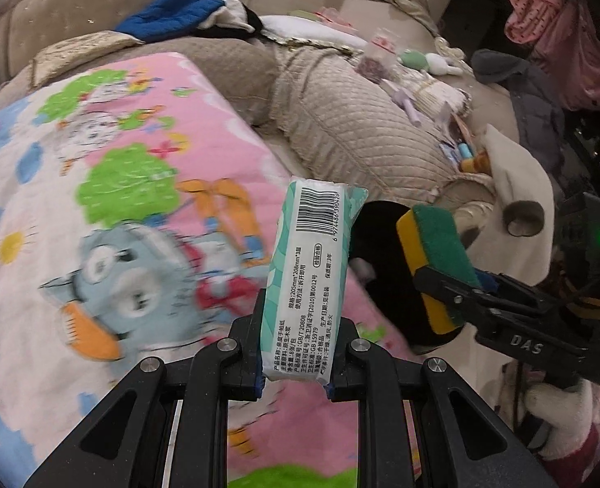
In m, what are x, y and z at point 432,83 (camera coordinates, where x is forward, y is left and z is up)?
(0.859, -0.603, 0.714)

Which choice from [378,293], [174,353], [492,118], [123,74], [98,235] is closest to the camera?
[174,353]

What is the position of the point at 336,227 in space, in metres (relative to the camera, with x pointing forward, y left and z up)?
(0.088, -0.013, 0.006)

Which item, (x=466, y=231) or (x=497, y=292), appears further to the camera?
(x=466, y=231)

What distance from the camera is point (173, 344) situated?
0.401ft

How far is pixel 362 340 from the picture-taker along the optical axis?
3.17 inches

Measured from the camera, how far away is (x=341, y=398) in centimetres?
6.9

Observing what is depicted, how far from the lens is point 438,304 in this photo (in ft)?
0.512

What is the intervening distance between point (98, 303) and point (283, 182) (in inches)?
7.30

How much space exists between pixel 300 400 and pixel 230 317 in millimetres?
66

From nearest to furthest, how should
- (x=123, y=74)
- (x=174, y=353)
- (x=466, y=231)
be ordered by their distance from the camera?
(x=174, y=353) → (x=123, y=74) → (x=466, y=231)

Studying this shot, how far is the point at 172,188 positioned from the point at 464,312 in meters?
0.226

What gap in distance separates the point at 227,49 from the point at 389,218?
948 millimetres

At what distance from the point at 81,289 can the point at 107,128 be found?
0.179m

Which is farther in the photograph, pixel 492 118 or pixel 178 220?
pixel 492 118

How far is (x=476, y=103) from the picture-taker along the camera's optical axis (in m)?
0.857

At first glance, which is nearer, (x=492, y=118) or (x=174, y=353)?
(x=174, y=353)

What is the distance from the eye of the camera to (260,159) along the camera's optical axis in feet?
0.770

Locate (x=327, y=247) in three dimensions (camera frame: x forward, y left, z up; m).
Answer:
(0.085, -0.009, -0.001)

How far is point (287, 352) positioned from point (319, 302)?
0.061 feet

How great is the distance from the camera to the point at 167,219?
0.167 metres

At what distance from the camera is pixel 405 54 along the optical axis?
90.5 cm

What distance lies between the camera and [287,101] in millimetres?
980
